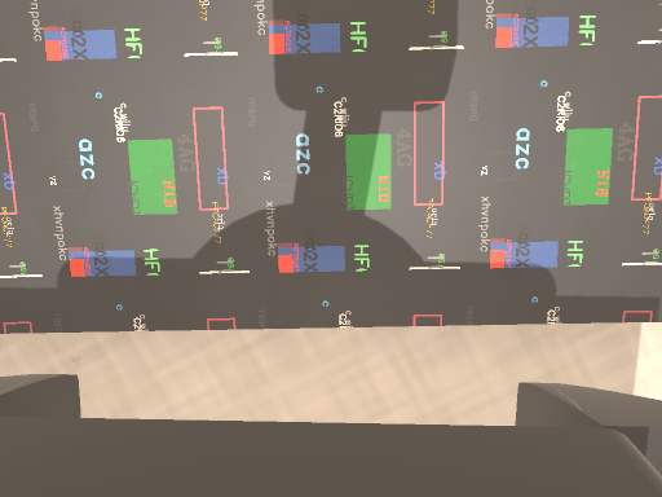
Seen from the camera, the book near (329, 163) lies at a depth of 15.5 centimeters.
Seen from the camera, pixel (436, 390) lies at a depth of 17.7 centimeters.
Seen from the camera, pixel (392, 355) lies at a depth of 17.6 centimeters.
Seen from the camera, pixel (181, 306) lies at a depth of 16.3 centimeters.
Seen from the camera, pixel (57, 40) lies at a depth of 15.1 centimeters.
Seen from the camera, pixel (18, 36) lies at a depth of 15.0 centimeters.
